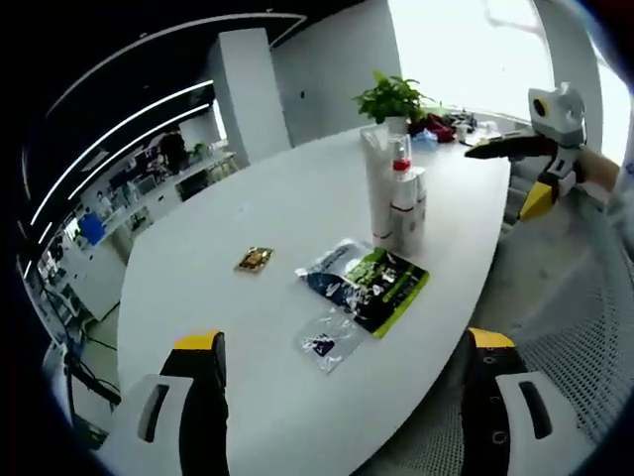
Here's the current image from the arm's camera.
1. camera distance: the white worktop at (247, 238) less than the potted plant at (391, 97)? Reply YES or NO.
YES.
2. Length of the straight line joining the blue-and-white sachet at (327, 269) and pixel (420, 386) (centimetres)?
Approx. 20.5 centimeters.
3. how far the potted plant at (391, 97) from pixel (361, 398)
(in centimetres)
Approx. 110.3 centimeters.
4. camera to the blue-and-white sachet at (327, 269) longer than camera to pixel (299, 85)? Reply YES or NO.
NO.
